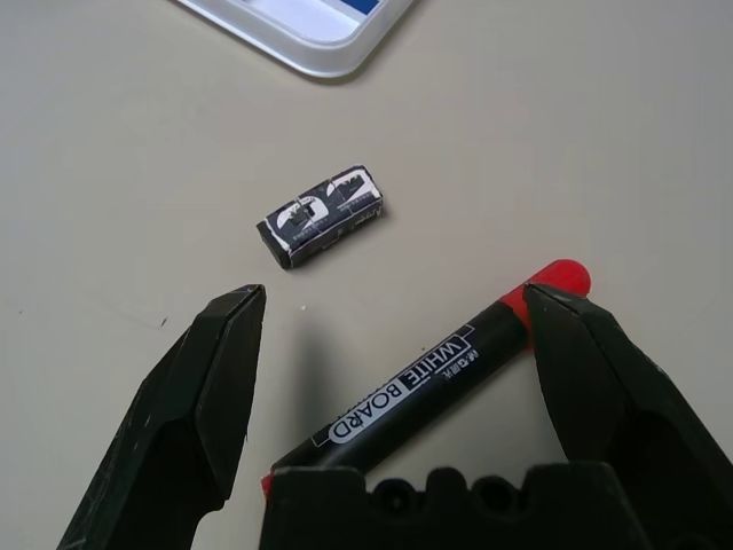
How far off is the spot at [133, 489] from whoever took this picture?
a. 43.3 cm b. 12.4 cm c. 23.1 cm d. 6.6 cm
d

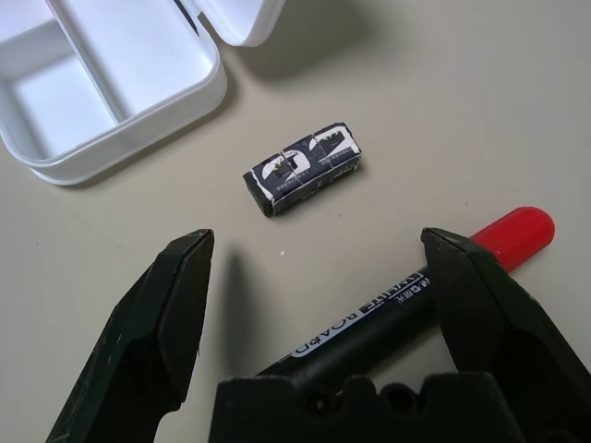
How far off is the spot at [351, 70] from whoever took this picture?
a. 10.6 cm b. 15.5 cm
b

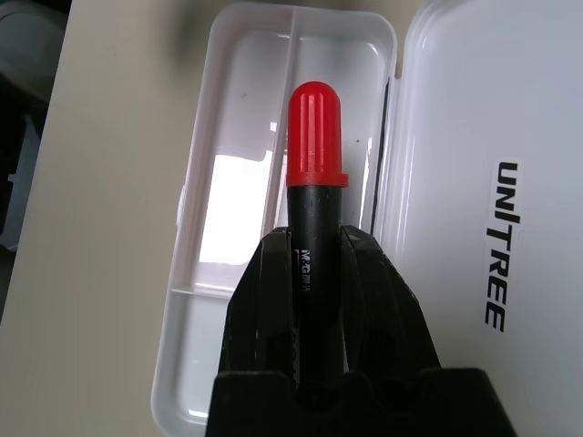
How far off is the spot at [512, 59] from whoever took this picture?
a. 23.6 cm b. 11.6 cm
b

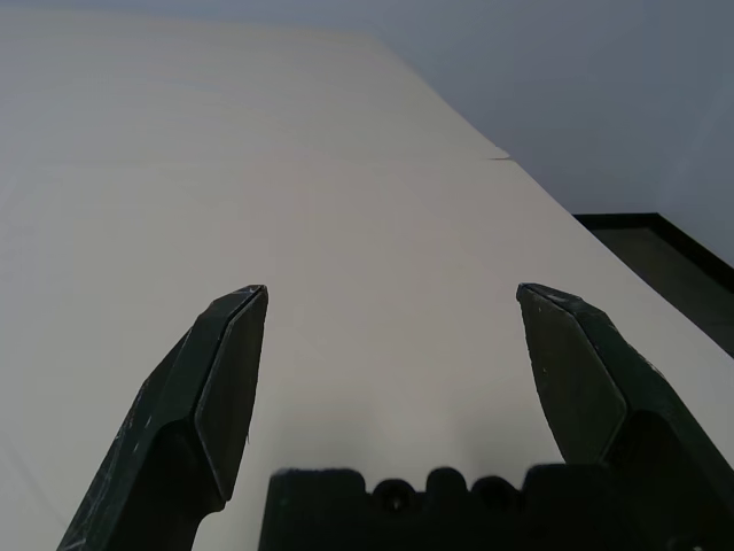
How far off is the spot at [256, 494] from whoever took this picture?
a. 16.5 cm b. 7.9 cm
a

